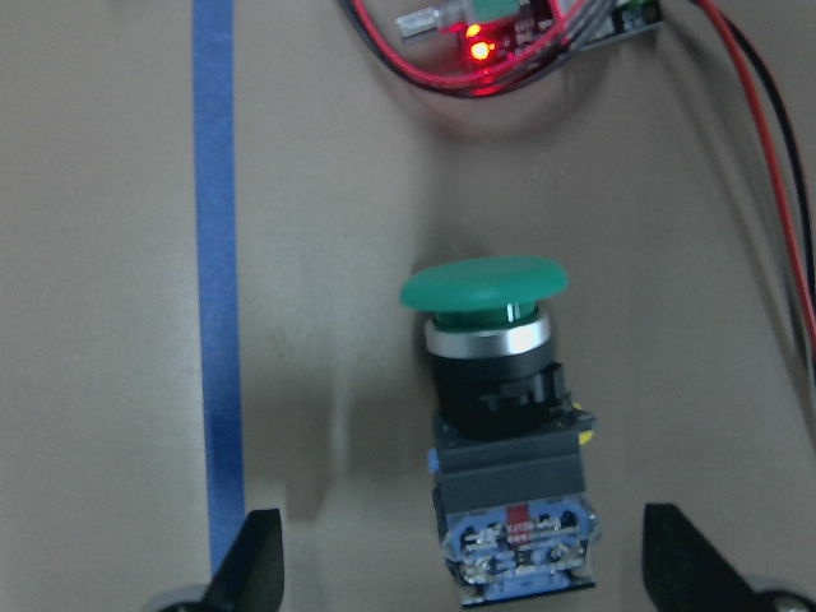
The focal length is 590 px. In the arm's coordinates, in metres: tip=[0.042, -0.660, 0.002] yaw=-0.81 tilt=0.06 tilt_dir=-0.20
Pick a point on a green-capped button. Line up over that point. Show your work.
Green-capped button: pixel (488, 292)
Going straight down, the gripper lands at: (457, 520)
Offset right in the image ≈ 0.003 m
Offset up in the image ≈ 0.063 m
Image right, in the arm's axes = (cos(yaw), sin(yaw)) = (cos(-0.81), sin(-0.81)) = (0.689, -0.724)
Image up, in the arm's axes = (-sin(yaw), cos(yaw)) = (0.724, 0.689)
Move = offset right × image right + offset up × image up = 0.003 × (0.689, -0.724) + 0.063 × (0.724, 0.689) = (0.048, 0.041) m
New position = tip + move = (0.042, -0.660) + (0.048, 0.041) = (0.090, -0.619) m
Length of the move = √(0.048² + 0.041²) = 0.063 m
Lined up already (within 0.02 m)? 0.063 ≥ 0.02, so no
